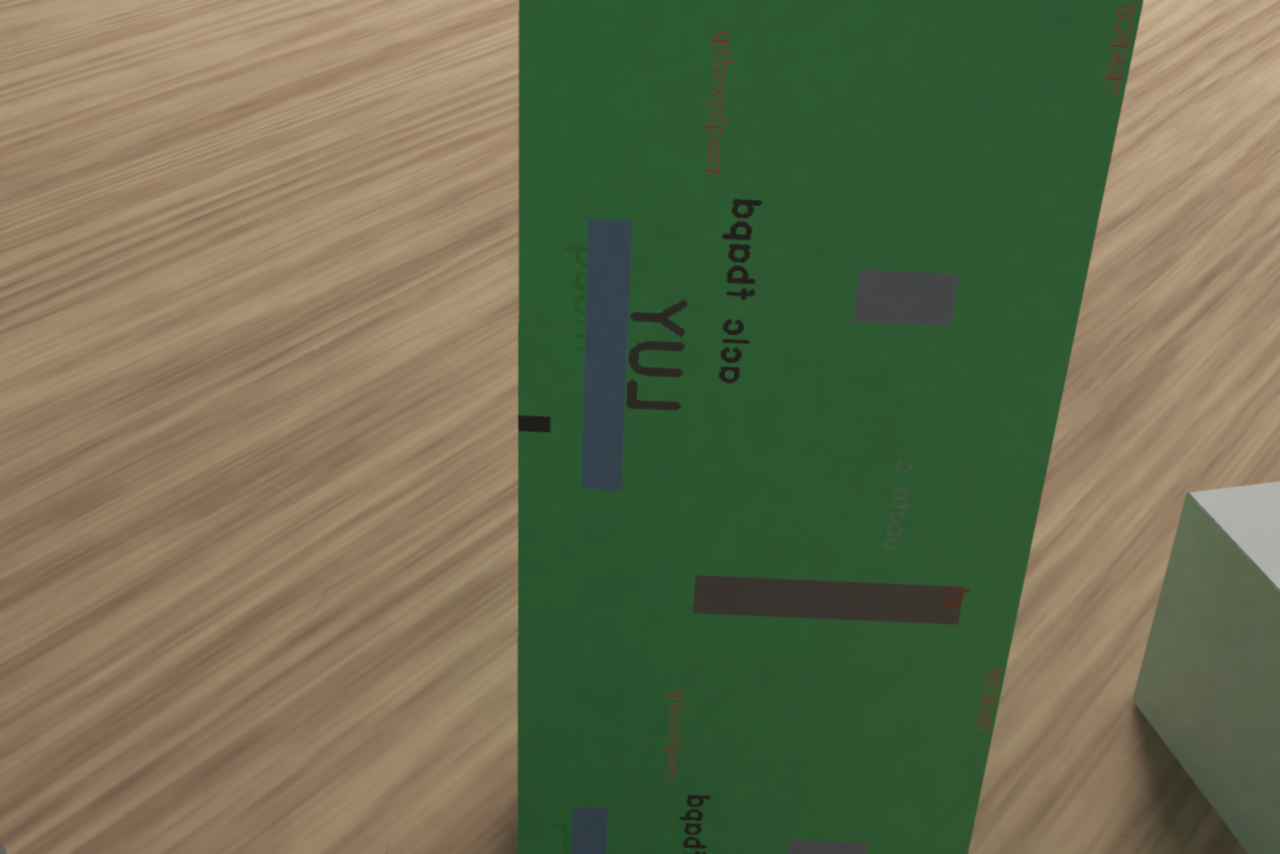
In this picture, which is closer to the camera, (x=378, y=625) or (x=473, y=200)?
(x=378, y=625)

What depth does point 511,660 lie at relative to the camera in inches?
14.29

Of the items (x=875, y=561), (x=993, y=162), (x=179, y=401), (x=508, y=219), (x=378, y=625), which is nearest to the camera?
(x=993, y=162)

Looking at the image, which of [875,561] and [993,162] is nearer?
[993,162]

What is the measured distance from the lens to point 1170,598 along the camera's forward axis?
341 mm

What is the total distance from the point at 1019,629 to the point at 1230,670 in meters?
0.06

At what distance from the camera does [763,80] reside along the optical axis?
18.4 centimetres

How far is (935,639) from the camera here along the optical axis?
0.23m

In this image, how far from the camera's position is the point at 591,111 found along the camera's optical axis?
0.610 feet

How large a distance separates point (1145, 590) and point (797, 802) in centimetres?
18.2

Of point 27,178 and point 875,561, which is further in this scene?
point 27,178

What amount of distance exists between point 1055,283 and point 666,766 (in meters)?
0.09

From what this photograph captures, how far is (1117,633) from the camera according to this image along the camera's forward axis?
38.0 cm

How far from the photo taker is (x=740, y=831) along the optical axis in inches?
9.67

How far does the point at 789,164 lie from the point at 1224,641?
7.11 inches

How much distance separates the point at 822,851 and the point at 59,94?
50.2 centimetres

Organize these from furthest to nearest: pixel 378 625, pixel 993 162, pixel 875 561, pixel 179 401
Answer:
pixel 179 401 → pixel 378 625 → pixel 875 561 → pixel 993 162

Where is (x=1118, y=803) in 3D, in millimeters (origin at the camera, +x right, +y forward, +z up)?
(97, 333, -76)

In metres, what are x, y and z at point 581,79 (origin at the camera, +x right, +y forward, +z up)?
(-0.007, 0.184, 0.039)

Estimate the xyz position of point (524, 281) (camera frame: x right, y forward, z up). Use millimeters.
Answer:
(-14, 198, 17)

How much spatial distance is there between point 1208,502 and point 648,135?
18.6 centimetres

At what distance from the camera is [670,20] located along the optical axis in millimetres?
180

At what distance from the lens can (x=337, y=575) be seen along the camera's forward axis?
1.268 ft
